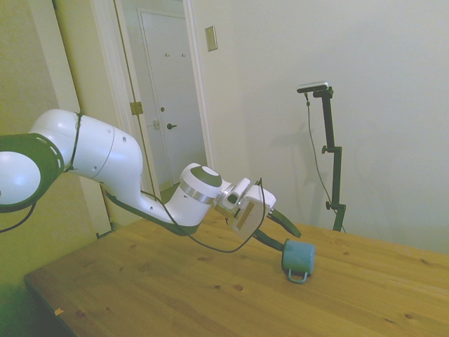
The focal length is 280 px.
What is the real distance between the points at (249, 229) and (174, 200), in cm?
23.0
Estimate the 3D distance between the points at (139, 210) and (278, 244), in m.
0.39
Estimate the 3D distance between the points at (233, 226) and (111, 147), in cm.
43.3
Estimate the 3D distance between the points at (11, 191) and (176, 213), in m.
0.35
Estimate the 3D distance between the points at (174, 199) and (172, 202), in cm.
0.9
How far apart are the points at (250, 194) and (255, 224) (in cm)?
10.6
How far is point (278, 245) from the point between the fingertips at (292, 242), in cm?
4.6
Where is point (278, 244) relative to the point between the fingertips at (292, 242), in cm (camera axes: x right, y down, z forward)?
-3.1, 1.4, 3.2
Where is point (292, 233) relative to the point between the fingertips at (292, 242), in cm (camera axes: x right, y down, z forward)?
-1.1, -3.3, -3.6
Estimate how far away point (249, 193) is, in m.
0.68
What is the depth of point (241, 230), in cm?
78.9
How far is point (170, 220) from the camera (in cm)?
65.0
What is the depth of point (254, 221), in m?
0.73
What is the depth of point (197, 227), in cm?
69.1
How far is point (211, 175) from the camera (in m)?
0.67
